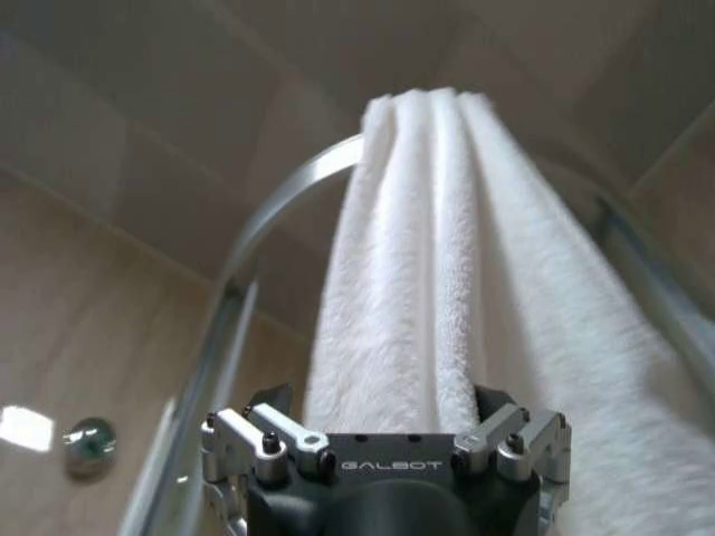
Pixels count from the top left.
1. Kindly provide the distance between the spot at (634,125) and the spot at (169,170). Give it in inches. Don't use digits.
forty-seven inches
2. Length of the straight line joining the spot at (86,160) and the spot at (318,120) (inches)? Don't use digits.
twenty-four inches
3. camera to the spot at (168,508) longer than camera to the spot at (318,120)?
no
4. From where this photo was taken, how far away is the spot at (634,125) (inches)? Don't use digits.
thirty-six inches
5. Estimate the distance that separates the spot at (134,314) and the spot at (65,462). Give it in inches. Don't use digits.
twelve inches
6. Would you say the spot at (65,462) or the spot at (86,160) is farther from the camera?
the spot at (86,160)
7. At what distance from the camera does the spot at (134,314) appear (inches)? Don't use digits.
thirty-eight inches
8. the camera and the spot at (169,170) less than 21 inches apart?
no
